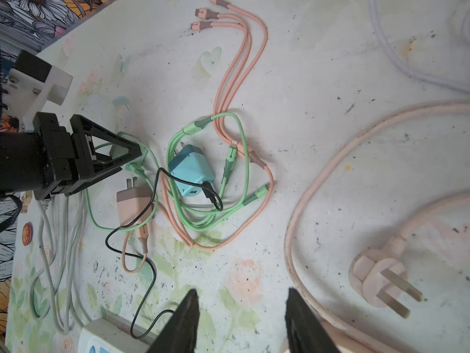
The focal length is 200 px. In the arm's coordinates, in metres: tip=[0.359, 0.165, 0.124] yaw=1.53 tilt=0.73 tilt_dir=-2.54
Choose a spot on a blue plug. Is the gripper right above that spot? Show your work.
Blue plug: pixel (189, 167)
Going straight down, the gripper lands at: (289, 255)
Error right in the picture ≈ -0.110 m
Error up in the picture ≈ 0.084 m
Picture right, in the arm's axes = (cos(yaw), sin(yaw)) = (cos(1.53), sin(1.53)) = (0.041, 0.999)
Picture up, in the arm's axes = (-sin(yaw), cos(yaw)) = (-0.999, 0.041)
Move = error right · picture right + error up · picture up = -0.110 · (0.041, 0.999) + 0.084 · (-0.999, 0.041) = (-0.088, -0.106) m
Goal = tip + move = (0.359, 0.165) + (-0.088, -0.106) = (0.271, 0.059) m
Distance to move = √((-0.088)² + (-0.106)²) = 0.138 m
Lined up (within 0.02 m)? 0.138 ≥ 0.02, so no
